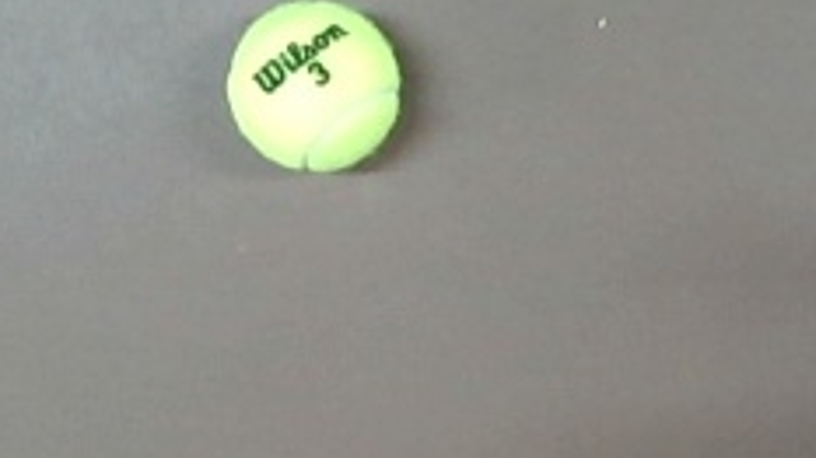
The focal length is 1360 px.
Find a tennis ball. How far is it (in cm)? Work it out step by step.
Location: (316, 78)
Edge pixels: (229, 85), (397, 85)
Apparent size = 397 - 229 = 168 px
Actual size: about 6.6 cm
Distance from the camera = focal length * actual size / apparent size = 1360 * 6.6 / 168 = 53.4 cm
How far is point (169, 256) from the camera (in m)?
0.596
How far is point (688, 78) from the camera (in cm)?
58.5
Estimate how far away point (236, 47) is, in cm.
58.2
